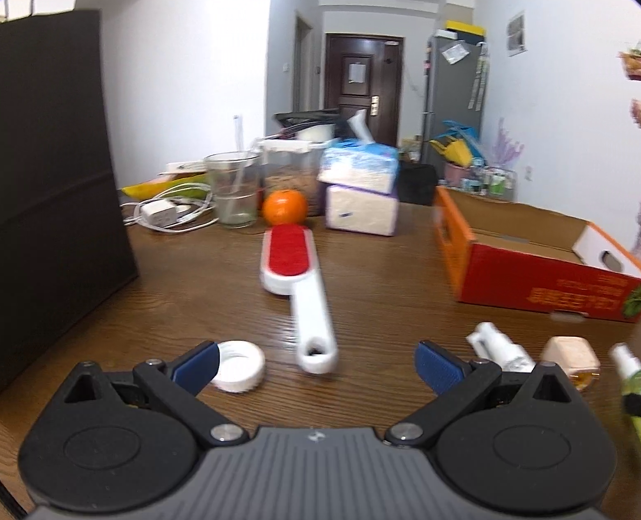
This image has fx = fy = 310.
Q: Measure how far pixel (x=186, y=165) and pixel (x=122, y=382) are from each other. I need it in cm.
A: 54.1 cm.
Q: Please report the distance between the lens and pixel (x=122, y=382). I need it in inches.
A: 3.1 in.
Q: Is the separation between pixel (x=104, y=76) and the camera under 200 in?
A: Yes.
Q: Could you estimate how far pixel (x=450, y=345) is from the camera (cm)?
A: 24.9 cm.
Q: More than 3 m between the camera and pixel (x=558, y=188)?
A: No.
